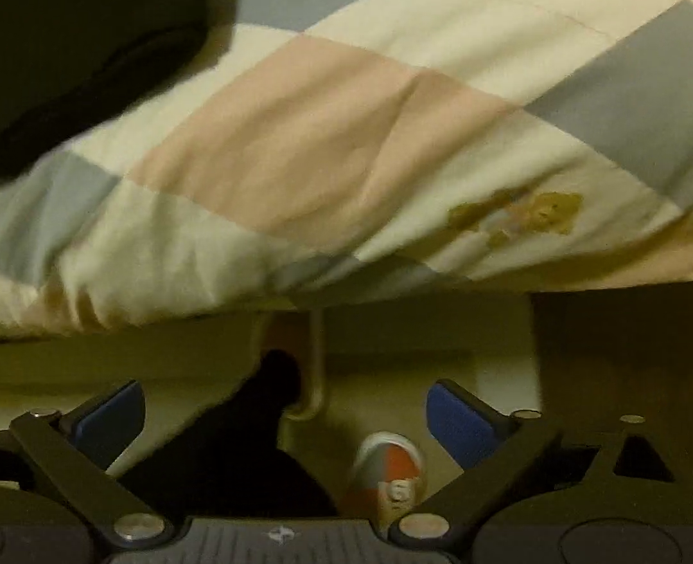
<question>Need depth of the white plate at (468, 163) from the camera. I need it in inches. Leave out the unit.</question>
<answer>white plate not visible</answer>
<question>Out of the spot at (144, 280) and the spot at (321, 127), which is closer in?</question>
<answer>spot at (321, 127)</answer>
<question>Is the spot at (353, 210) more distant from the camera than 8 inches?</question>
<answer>yes</answer>
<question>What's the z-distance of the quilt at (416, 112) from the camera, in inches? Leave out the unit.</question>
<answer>9.6</answer>
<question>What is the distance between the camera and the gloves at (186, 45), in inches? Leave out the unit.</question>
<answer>not in frame</answer>
